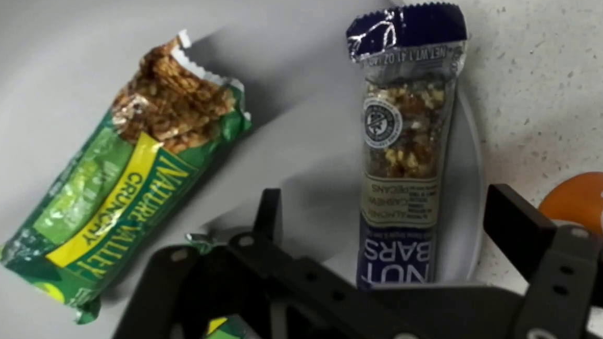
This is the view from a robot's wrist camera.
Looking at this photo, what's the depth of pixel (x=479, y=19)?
~0.16 metres
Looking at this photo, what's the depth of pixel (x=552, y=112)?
~0.18 metres
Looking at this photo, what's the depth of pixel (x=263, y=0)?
~0.15 metres
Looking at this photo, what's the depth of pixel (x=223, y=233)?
~0.19 metres
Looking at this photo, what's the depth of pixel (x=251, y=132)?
~0.17 metres
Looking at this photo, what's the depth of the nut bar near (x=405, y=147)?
~0.15 metres
